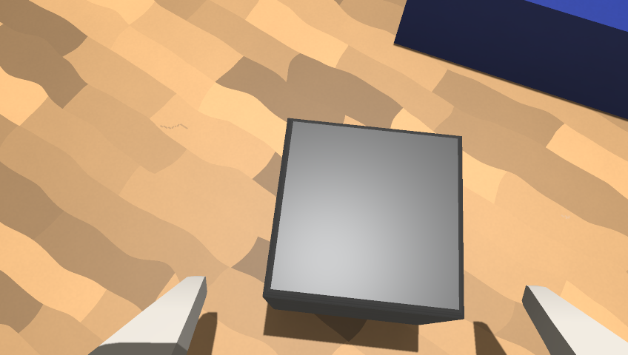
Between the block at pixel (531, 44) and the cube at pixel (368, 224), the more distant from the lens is the block.
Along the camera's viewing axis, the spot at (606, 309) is 0.12 m out.
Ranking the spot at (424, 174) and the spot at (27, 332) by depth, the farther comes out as the spot at (27, 332).
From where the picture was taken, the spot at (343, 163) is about 0.09 m away.
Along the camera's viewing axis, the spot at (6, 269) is 0.12 m out.
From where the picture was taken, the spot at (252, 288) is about 0.12 m away.
